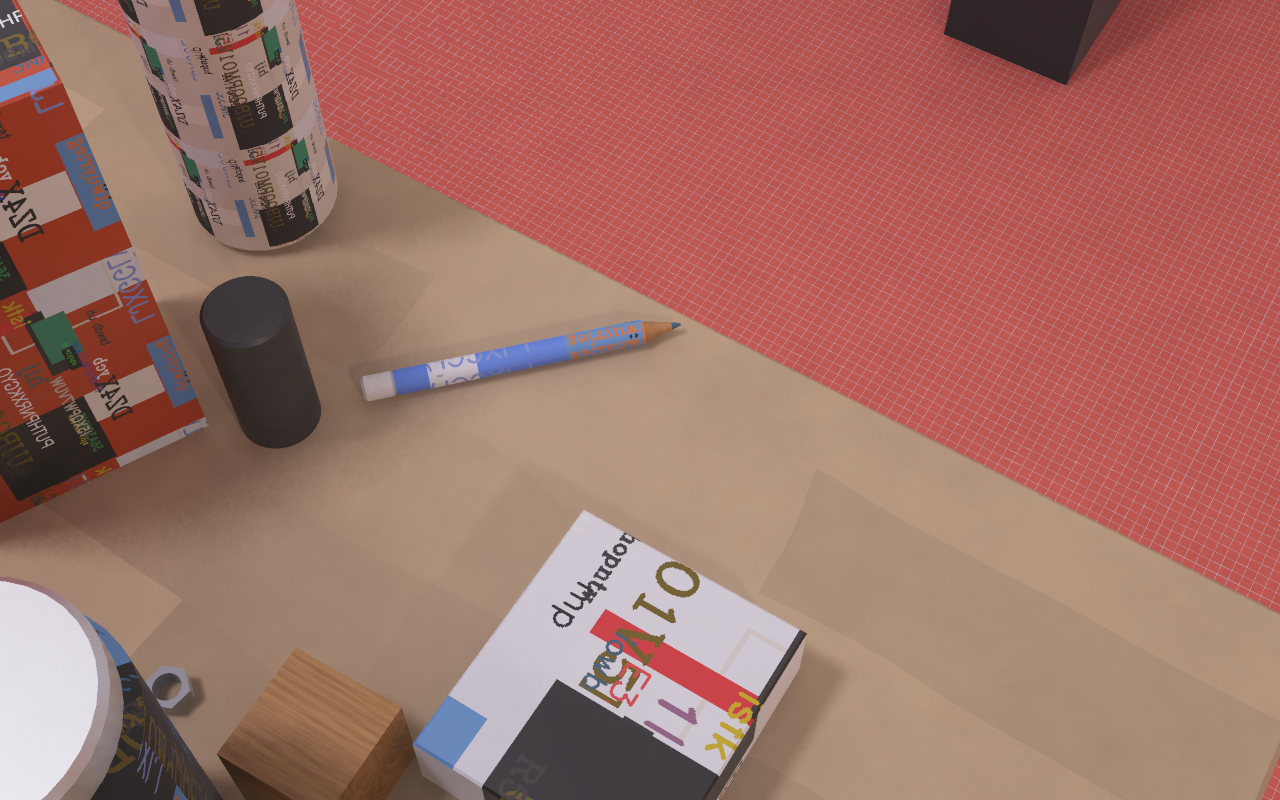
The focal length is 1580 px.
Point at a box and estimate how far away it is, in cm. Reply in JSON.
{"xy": [612, 682], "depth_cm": 45.7}
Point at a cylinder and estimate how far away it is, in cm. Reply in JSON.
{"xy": [261, 360], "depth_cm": 48.8}
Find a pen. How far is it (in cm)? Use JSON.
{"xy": [511, 358], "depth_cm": 54.2}
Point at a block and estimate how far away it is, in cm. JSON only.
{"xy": [318, 738], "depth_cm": 43.9}
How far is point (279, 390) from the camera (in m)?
0.504
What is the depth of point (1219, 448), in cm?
153.9
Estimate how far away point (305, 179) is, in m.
0.555
